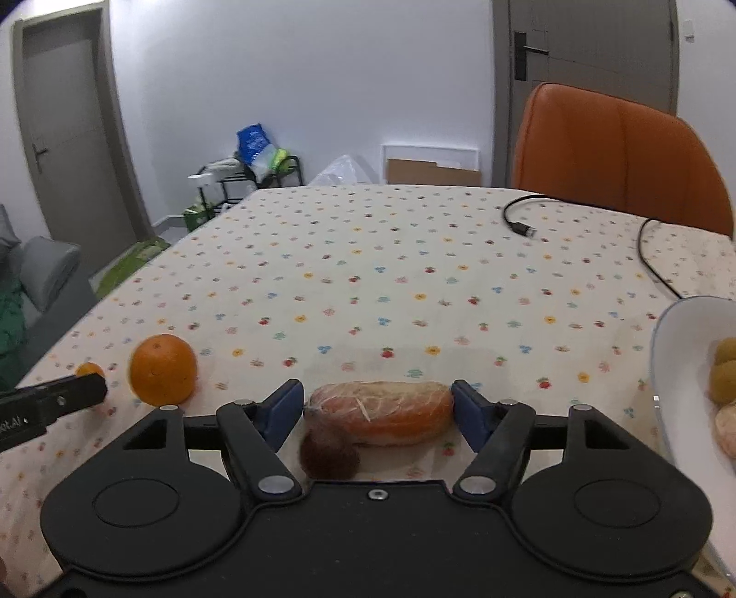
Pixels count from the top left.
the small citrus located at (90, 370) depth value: 14.6 cm
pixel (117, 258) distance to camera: 205.4 cm
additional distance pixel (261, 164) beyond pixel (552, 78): 49.2 cm
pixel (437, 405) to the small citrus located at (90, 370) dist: 19.2 cm
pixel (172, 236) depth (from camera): 221.9 cm
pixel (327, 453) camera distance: 11.5 cm
